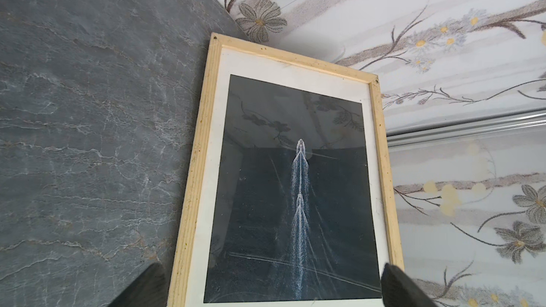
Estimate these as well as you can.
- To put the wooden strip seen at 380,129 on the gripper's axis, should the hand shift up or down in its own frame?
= down
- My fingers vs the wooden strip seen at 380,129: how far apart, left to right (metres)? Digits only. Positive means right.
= +0.191
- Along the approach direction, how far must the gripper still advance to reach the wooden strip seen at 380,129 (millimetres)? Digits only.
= 335
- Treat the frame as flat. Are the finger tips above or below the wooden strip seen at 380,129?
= below
